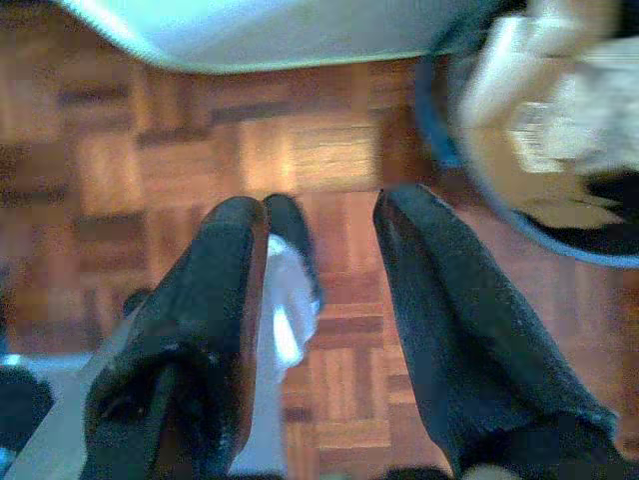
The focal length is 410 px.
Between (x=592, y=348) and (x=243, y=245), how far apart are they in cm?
74.3

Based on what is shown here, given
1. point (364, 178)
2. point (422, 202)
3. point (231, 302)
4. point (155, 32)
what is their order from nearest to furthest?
1. point (231, 302)
2. point (422, 202)
3. point (155, 32)
4. point (364, 178)

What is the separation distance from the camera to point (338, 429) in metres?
0.680

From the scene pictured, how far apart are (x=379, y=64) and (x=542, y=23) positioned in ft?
0.847

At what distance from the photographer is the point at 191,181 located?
652 mm

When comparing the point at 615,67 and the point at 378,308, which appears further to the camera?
the point at 378,308

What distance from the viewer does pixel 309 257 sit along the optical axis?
61.4 centimetres

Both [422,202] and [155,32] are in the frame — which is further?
[155,32]

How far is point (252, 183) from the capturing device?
64.8 centimetres

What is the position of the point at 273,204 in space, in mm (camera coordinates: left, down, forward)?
(68, -47, 605)

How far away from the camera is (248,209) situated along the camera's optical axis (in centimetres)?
8.3

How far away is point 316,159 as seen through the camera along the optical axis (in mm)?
634

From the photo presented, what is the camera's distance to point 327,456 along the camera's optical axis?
685 millimetres

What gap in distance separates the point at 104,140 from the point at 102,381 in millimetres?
700

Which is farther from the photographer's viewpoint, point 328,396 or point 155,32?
point 328,396

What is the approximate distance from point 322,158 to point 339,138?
4.1 cm

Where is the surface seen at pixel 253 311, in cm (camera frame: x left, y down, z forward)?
(1.1, 1.3, 6.9)

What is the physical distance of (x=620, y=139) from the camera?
0.408 meters

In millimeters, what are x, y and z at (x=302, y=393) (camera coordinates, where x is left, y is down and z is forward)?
(27, 270, 689)

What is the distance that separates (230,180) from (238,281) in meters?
0.605

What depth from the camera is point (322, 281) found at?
2.195ft

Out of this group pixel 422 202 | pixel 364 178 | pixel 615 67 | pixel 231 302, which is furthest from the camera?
pixel 364 178

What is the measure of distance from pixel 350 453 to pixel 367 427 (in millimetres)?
55
